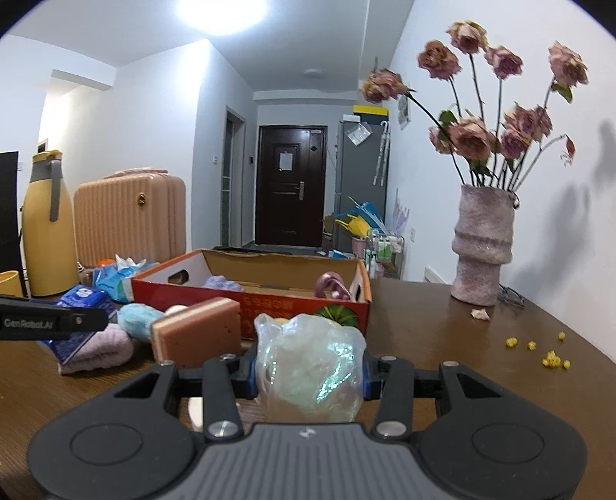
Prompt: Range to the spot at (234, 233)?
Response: 419.8 cm.

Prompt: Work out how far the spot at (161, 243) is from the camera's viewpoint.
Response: I'd estimate 58.1 cm.

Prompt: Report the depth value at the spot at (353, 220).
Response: Approximately 276.4 cm.

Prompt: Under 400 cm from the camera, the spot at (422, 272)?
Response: yes

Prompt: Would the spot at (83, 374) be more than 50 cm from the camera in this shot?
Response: no

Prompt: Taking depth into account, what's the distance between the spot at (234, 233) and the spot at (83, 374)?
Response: Around 412.5 cm.

